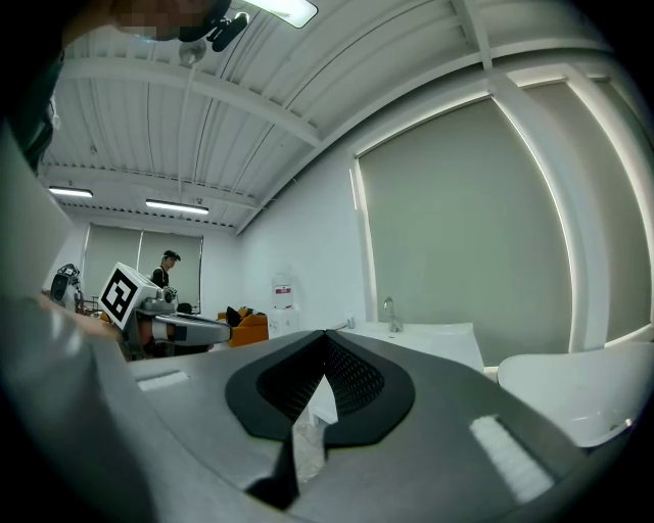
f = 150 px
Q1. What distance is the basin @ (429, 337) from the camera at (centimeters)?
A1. 78.7 centimeters.

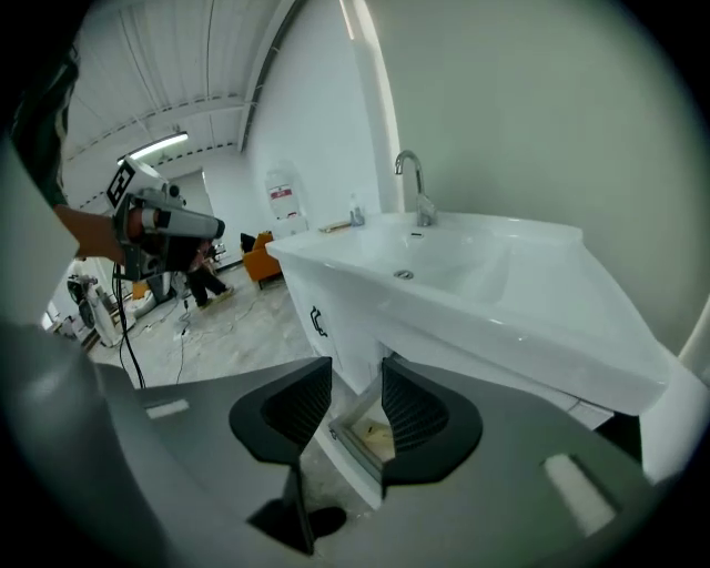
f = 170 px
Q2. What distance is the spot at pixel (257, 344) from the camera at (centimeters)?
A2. 121.6 centimeters.

